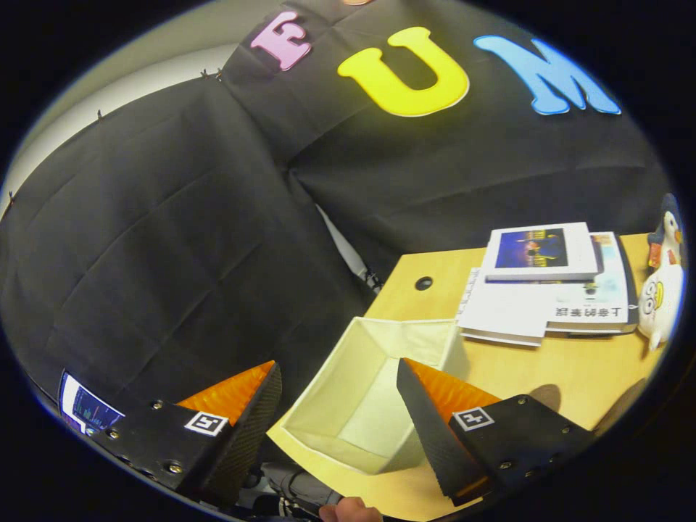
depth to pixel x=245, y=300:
0.832 m.
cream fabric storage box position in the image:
x=368, y=395
